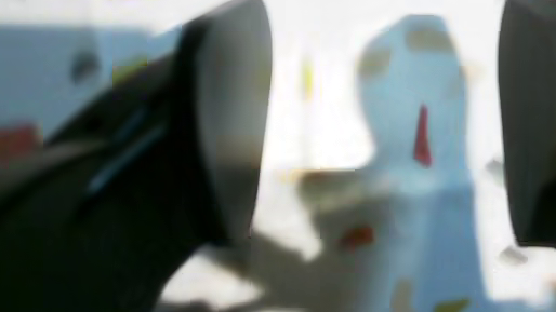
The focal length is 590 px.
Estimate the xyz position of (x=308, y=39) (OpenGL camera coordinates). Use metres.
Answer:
(0.007, 0.026, -0.131)

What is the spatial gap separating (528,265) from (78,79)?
10.5 centimetres

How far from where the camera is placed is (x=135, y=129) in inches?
3.20

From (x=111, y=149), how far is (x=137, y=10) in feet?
0.198

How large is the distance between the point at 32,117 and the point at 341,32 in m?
0.064

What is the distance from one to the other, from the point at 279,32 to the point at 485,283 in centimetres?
7.3

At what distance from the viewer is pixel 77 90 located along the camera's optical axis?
5.04 inches

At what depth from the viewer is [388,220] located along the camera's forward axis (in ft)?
0.428

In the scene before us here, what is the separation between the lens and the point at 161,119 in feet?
0.277

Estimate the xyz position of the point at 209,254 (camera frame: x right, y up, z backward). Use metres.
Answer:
(-0.013, -0.019, -0.128)

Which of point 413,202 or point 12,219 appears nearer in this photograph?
point 12,219

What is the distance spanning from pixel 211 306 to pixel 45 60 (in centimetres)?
5.9

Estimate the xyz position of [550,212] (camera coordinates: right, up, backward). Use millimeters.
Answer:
(40, -9, -83)

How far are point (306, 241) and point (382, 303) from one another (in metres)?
0.021

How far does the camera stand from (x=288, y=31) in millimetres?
131

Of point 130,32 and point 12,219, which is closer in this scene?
point 12,219

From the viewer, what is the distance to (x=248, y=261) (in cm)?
12.9

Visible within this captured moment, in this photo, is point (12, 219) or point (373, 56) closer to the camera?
point (12, 219)

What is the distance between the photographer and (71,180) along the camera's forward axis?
73mm

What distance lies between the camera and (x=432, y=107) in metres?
0.132

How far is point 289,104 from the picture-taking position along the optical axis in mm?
130
